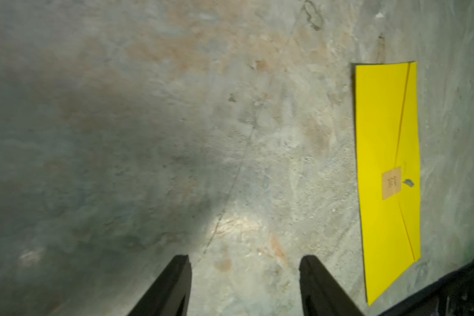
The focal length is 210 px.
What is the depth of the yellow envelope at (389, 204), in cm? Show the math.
Physical size ≈ 22.2 cm
Edges: (385, 64), (392, 283)
Size in the image = √((392 − 385)² + (283 − 64)²) = 219 px
Depth = focal length × physical size ÷ size in the image = 210 × 22.2 ÷ 219 = 21.3 cm
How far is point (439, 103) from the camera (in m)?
0.256
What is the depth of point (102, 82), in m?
0.098
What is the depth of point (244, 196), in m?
0.138
